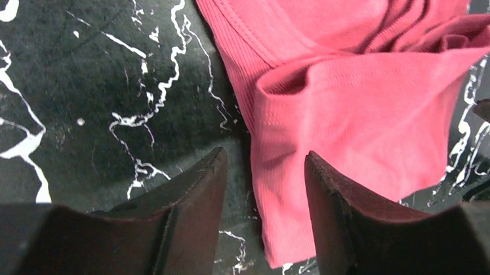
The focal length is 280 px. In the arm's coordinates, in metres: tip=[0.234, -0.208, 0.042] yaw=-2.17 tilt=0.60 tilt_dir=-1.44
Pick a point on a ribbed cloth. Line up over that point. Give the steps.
Ribbed cloth: pixel (352, 42)
Spot straight below the gripper: (257, 145)
Gap right in the picture ≈ 0.071 m
Gap up in the picture ≈ 0.047 m
Picture right, in the arm's axes = (cos(yaw), sin(yaw)) = (cos(-2.17), sin(-2.17)) = (-0.564, -0.826)
Picture up, in the arm's axes = (-sin(yaw), cos(yaw)) = (0.826, -0.564)
Move = gap right · picture right + gap up · picture up = 0.071 · (-0.564, -0.826) + 0.047 · (0.826, -0.564) = (-0.001, -0.085) m
New position = tip + move = (0.234, -0.208) + (-0.001, -0.085) = (0.233, -0.293) m
Length of the move = √((-0.001)² + (-0.085)²) = 0.085 m
Lined up before the move (within 0.02 m)? 0.085 ≥ 0.02, so no
